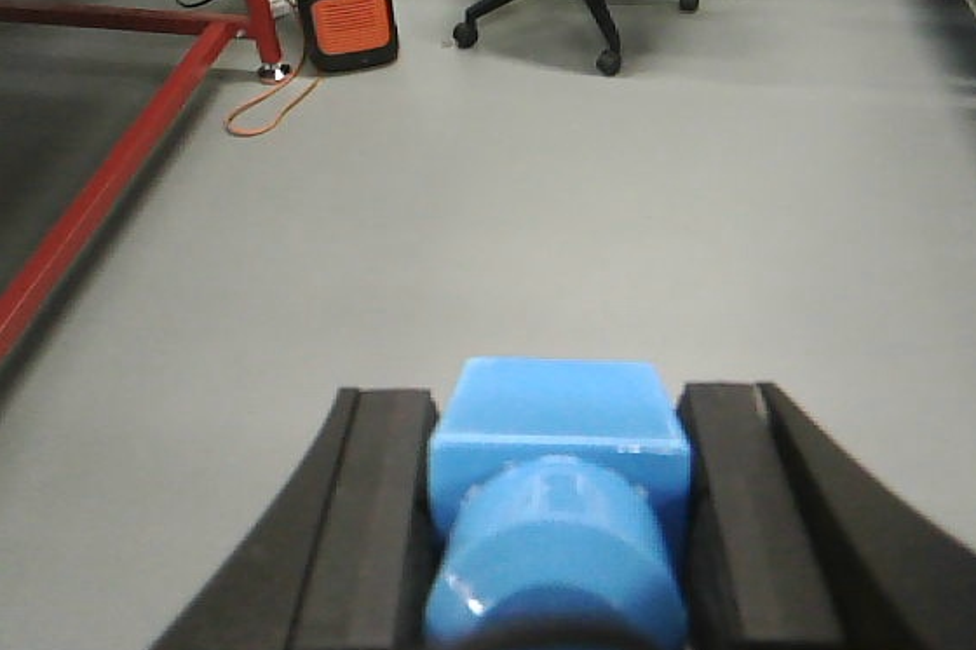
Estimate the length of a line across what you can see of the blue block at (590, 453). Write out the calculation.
Physical size ≈ 3.0 cm
Opposite edges: (431, 440), (688, 462)
Size in pixels = √((688 − 431)² + (462 − 440)²) = 258 px
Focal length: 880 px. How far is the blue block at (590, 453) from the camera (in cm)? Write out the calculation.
Depth = focal length × physical size ÷ size in pixels = 880 × 3.0 ÷ 258 = 10.2 cm
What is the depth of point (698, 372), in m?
1.456
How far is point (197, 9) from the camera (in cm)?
227.5
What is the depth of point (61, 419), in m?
1.387
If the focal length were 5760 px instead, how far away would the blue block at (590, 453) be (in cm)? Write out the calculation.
Depth = focal length × physical size ÷ size in pixels = 5760 × 3.0 ÷ 258 = 67.0 cm
